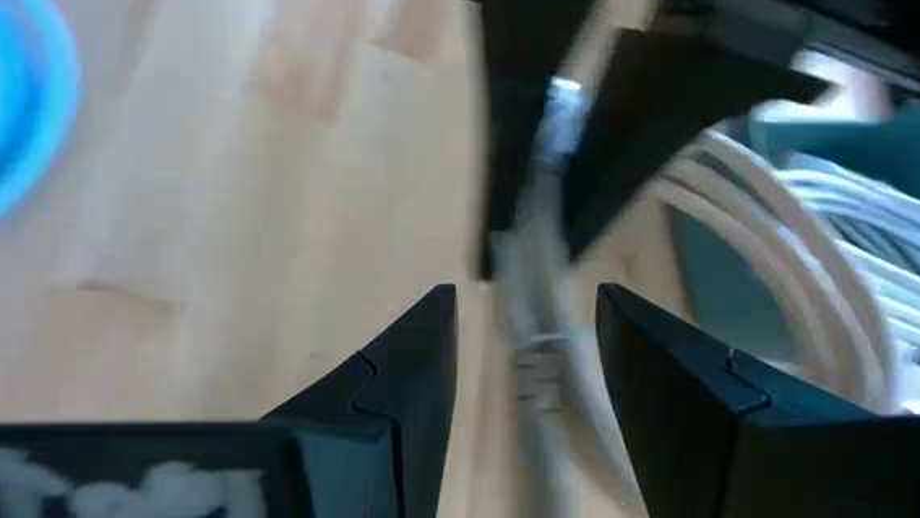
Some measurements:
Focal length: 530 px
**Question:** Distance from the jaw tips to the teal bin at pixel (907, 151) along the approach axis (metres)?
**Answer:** 0.244 m

